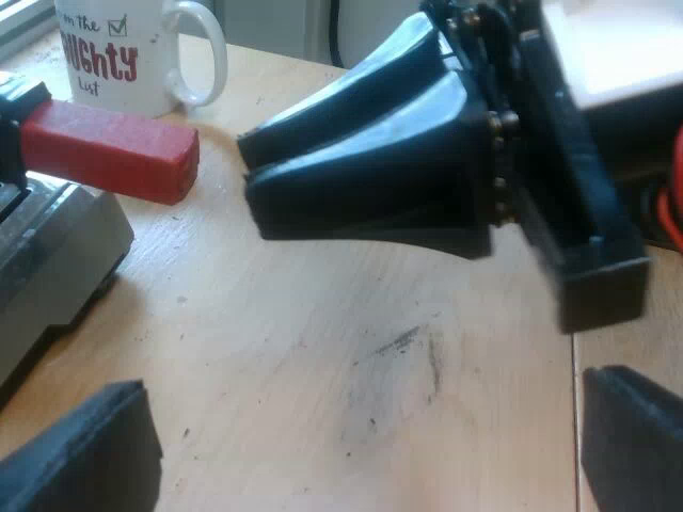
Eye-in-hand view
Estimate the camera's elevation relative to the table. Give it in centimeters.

25.5 cm

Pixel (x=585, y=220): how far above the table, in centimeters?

17.3 cm

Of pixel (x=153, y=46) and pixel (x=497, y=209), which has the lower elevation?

pixel (x=153, y=46)

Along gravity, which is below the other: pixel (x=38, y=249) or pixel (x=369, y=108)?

pixel (x=38, y=249)

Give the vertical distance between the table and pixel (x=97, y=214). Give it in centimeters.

4.6 cm

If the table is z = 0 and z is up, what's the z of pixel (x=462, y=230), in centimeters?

14.3 cm

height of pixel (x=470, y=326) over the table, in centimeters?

0.0 cm

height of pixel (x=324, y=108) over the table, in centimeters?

15.5 cm

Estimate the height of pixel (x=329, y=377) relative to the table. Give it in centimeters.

0.0 cm

